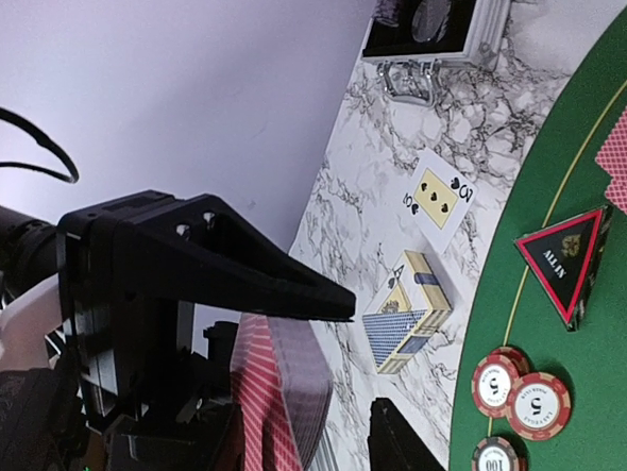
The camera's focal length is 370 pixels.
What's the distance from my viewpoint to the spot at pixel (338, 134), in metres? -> 0.533
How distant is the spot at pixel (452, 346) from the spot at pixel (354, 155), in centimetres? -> 28.8
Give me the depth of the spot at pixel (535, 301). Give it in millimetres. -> 189
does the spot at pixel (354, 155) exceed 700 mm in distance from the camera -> no
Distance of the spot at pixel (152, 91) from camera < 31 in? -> yes
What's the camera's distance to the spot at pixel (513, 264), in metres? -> 0.210
